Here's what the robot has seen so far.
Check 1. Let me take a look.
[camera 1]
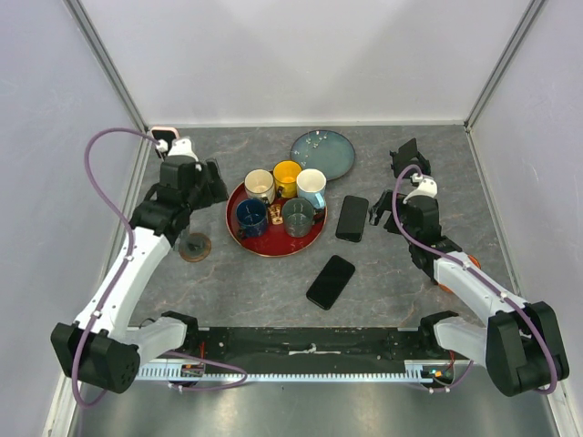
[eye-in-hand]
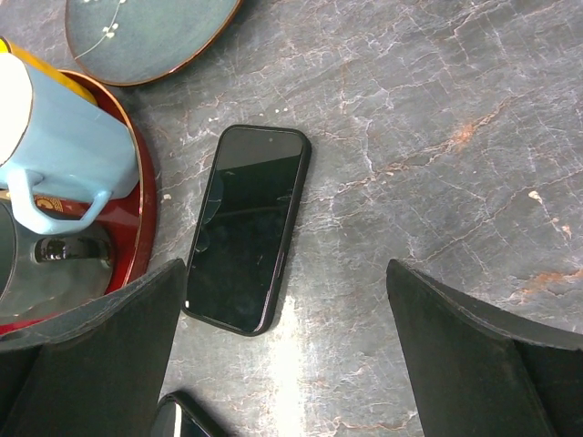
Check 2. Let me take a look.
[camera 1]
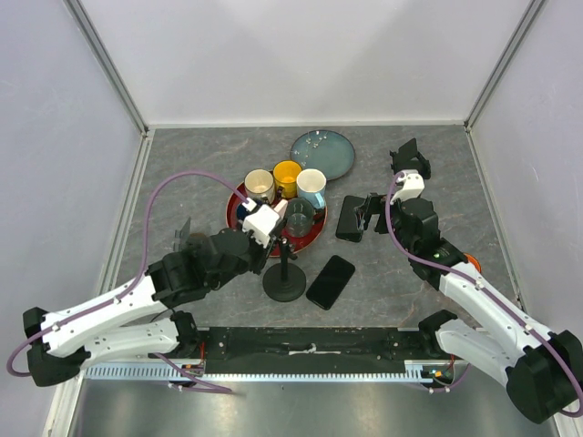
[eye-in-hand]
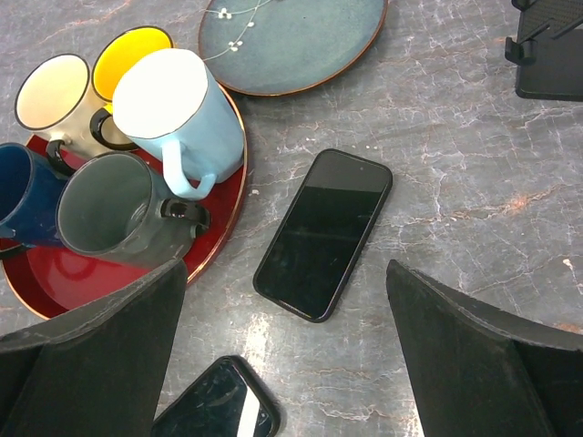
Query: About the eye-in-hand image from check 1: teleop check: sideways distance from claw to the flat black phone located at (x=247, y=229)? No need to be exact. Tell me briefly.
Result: Best guess: 3 centimetres left.
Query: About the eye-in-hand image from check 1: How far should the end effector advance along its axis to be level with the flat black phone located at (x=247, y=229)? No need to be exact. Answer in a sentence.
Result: It's 8 centimetres.
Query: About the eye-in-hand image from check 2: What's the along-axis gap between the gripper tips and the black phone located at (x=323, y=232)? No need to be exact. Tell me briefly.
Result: About 11 centimetres, forward only.
